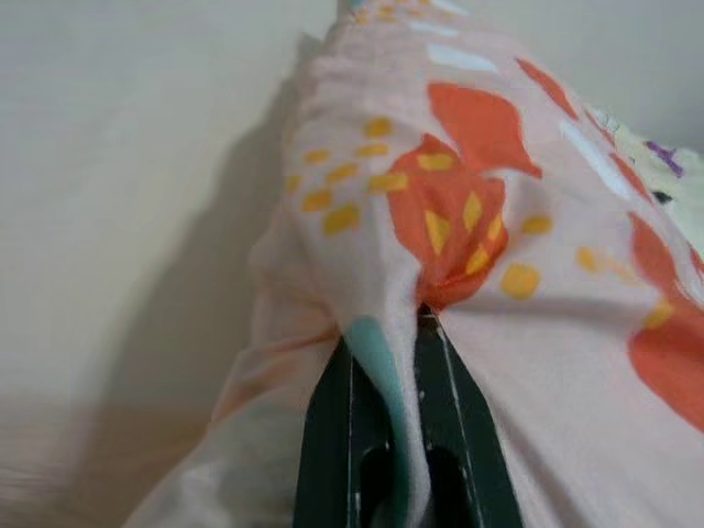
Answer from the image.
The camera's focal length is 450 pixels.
**Is the gap between the camera and the surface at (404, 175) smaller than 25 centimetres? Return a boolean.**
True

**How far is the surface at (317, 219) from where the picture was taken?**
11.8 centimetres.

**Okay, the surface at (113, 295) versus the surface at (384, 343): which one's closer to the camera?**
The surface at (384, 343).

**Guess how far the surface at (415, 29) is from the lens.**
27.4 centimetres.

**Which would the camera see as farther away: the surface at (578, 299) or the surface at (410, 22)?**
The surface at (410, 22).

**how far between the surface at (415, 29) and the surface at (317, 219)**
20.9 centimetres.

